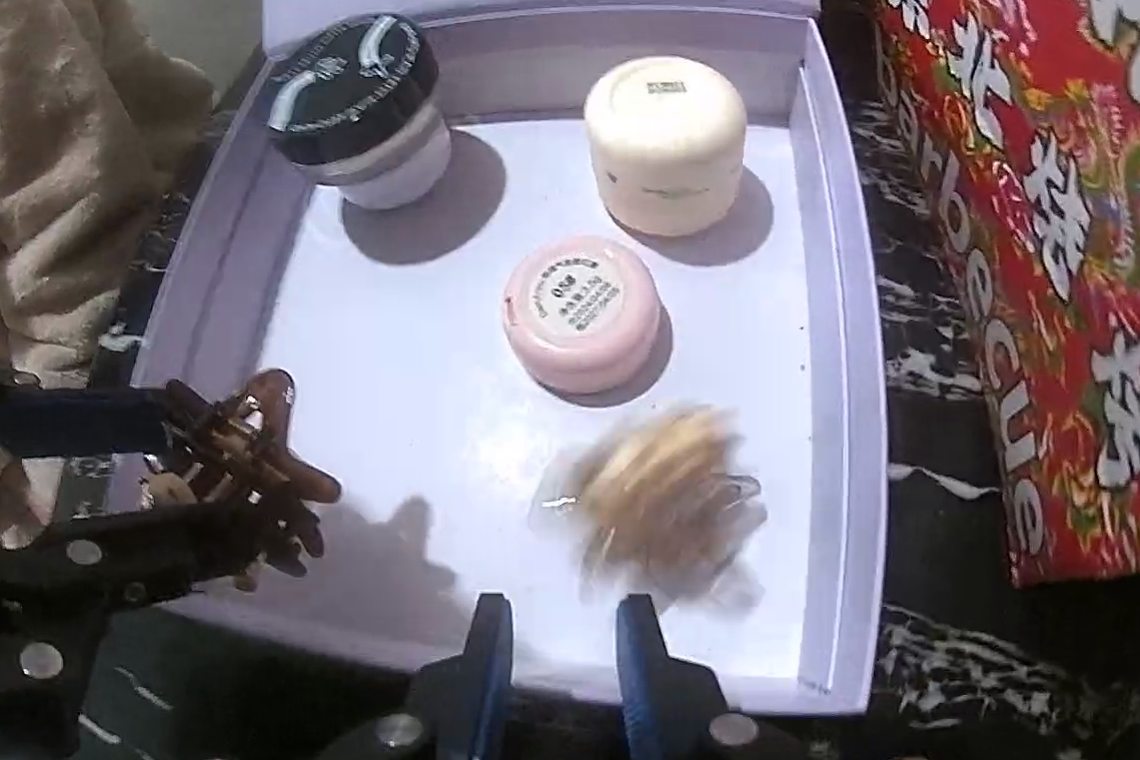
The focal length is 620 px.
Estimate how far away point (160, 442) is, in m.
0.139
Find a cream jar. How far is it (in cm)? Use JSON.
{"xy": [664, 121], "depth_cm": 16.8}
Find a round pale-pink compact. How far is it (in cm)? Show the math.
Position in the image: (580, 310)
Edges: (508, 340), (656, 291)
Apparent size = sqrt((656 - 508)^2 + (340 - 291)^2) = 156 px
True size: about 4.8 cm
Distance = focal length * true size / apparent size = 620 * 4.8 / 156 = 19.1 cm
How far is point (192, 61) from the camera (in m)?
0.478
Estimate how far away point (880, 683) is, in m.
0.166
